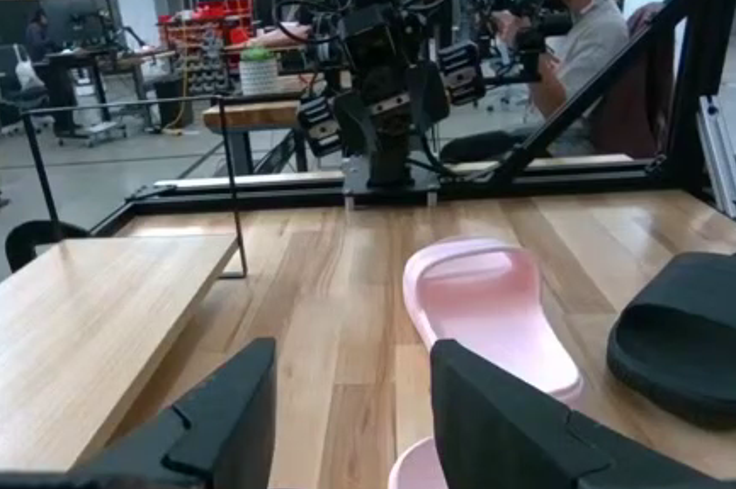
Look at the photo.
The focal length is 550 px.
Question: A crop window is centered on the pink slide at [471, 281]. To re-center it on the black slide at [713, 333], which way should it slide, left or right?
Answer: Right

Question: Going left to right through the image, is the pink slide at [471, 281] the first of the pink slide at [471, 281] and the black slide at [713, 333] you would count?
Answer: Yes

